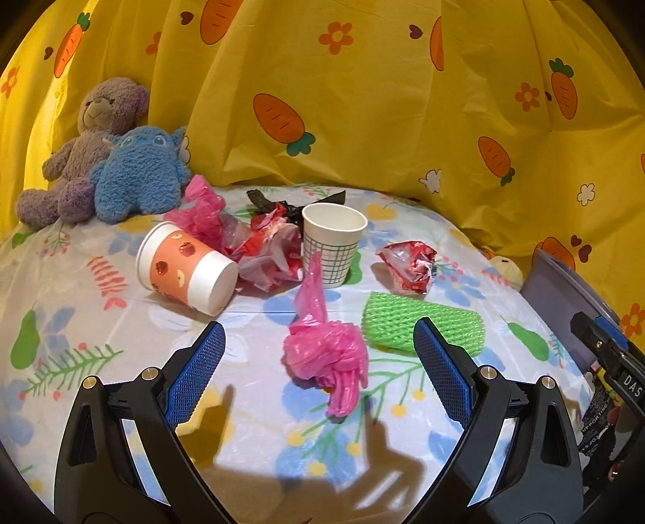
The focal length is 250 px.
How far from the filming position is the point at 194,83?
0.356 meters

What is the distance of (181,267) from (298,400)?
0.138 meters

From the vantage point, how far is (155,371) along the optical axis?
6.6cm

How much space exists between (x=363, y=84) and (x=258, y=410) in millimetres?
518

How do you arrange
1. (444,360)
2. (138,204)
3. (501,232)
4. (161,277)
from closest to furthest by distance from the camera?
(444,360) < (161,277) < (138,204) < (501,232)

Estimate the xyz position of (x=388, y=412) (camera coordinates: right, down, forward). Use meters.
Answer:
(0.052, 0.117, 0.153)

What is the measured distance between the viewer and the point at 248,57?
30.9 centimetres

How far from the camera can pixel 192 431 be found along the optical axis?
115 mm

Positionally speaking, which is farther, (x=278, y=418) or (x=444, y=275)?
(x=444, y=275)

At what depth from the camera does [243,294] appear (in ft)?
0.790

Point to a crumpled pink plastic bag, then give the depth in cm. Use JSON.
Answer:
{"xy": [325, 351], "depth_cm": 15.0}

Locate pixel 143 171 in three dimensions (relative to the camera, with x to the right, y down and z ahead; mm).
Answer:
(-293, -143, 314)

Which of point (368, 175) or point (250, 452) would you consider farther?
point (368, 175)

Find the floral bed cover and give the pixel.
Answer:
(101,282)

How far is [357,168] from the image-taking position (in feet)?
1.648

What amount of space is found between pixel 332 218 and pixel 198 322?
17.6 centimetres

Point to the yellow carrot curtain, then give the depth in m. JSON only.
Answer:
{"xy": [363, 121], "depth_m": 0.430}

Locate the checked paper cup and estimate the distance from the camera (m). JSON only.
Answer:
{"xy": [333, 242], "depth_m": 0.235}

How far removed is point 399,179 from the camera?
1.615 feet

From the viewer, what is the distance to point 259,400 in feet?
0.489

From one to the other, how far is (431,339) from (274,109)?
0.508m
